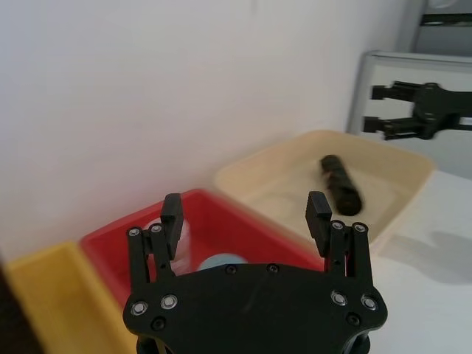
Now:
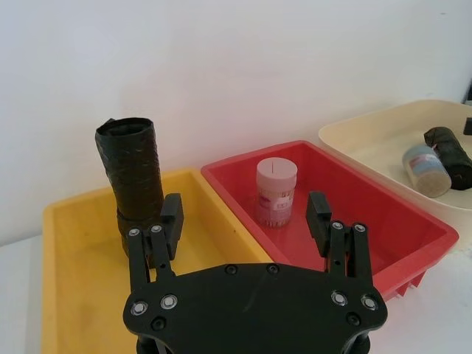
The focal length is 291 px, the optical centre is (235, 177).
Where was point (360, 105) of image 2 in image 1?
[257, 142]
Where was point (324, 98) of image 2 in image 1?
[220, 140]
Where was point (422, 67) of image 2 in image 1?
[309, 102]
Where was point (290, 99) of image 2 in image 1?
[183, 146]
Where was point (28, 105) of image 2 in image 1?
out of view
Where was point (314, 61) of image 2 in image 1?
[203, 106]
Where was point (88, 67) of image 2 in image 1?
out of view
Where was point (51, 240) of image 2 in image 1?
out of view
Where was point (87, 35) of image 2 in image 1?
out of view
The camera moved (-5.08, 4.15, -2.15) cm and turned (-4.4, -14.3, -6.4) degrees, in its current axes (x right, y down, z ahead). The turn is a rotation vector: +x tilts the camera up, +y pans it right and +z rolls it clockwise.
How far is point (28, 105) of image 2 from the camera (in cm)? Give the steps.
In image 1: out of view, so can't triangulate
Estimated depth ≈ 30.9 cm
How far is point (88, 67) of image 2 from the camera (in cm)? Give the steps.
In image 1: out of view, so can't triangulate
Estimated depth ≈ 31.2 cm
